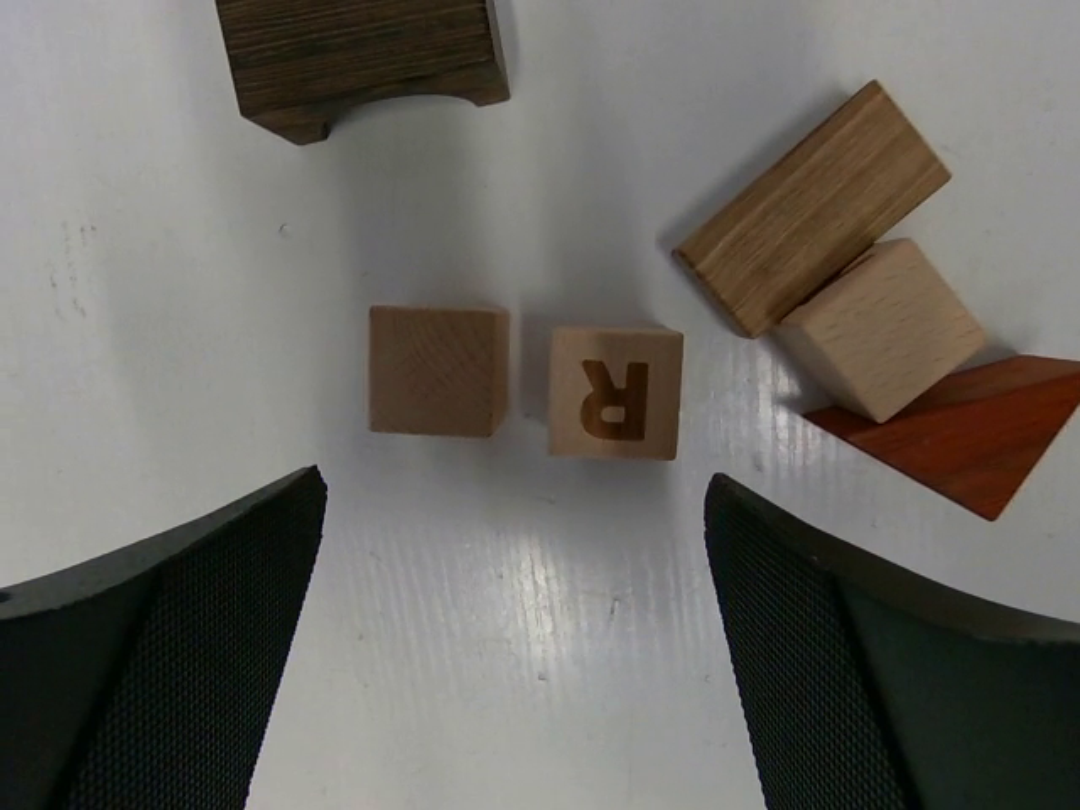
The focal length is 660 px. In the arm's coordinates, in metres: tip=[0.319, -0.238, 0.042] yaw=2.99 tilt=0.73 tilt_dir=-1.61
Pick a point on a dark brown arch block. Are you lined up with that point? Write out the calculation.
Dark brown arch block: at (309, 59)
Spot straight below the gripper: (530, 452)
Gap right in the picture ≈ -0.046 m
Gap up in the picture ≈ 0.094 m
Picture right, in the arm's axes = (cos(yaw), sin(yaw)) = (cos(2.99), sin(2.99)) = (-0.989, 0.151)
Picture up, in the arm's axes = (-sin(yaw), cos(yaw)) = (-0.151, -0.989)
Move = gap right * picture right + gap up * picture up = -0.046 * (-0.989, 0.151) + 0.094 * (-0.151, -0.989) = (0.031, -0.100) m
New position = tip + move = (0.319, -0.238) + (0.031, -0.100) = (0.350, -0.338) m
Length of the move = sqrt(0.031^2 + (-0.100)^2) = 0.105 m
Lined up (within 0.02 m)? 0.105 >= 0.02, so no
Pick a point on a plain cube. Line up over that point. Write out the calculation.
Plain cube: at (436, 363)
Spot straight below the gripper: (530, 452)
Gap right in the picture ≈ -0.018 m
Gap up in the picture ≈ 0.027 m
Picture right, in the arm's axes = (cos(yaw), sin(yaw)) = (cos(2.99), sin(2.99)) = (-0.989, 0.151)
Picture up, in the arm's axes = (-sin(yaw), cos(yaw)) = (-0.151, -0.989)
Move = gap right * picture right + gap up * picture up = -0.018 * (-0.989, 0.151) + 0.027 * (-0.151, -0.989) = (0.014, -0.029) m
New position = tip + move = (0.319, -0.238) + (0.014, -0.029) = (0.333, -0.267) m
Length of the move = sqrt(0.014^2 + (-0.029)^2) = 0.032 m
Lined up before the move (within 0.02 m)? 0.032 >= 0.02, so no
